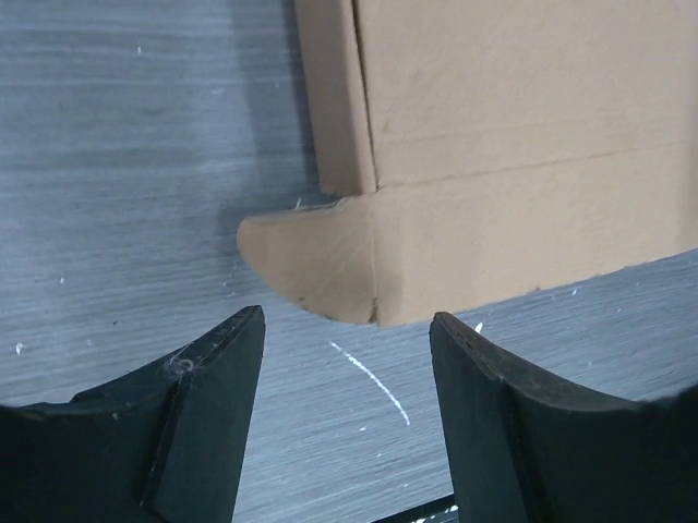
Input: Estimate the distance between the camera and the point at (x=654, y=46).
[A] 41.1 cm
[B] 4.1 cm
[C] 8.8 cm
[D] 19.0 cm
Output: [D]
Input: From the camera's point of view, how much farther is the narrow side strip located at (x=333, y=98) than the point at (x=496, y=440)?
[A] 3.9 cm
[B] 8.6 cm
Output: [B]
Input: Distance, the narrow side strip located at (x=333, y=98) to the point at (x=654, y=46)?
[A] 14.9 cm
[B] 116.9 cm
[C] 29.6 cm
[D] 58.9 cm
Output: [A]
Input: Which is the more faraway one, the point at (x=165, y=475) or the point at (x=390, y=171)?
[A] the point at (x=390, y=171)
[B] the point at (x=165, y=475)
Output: [A]
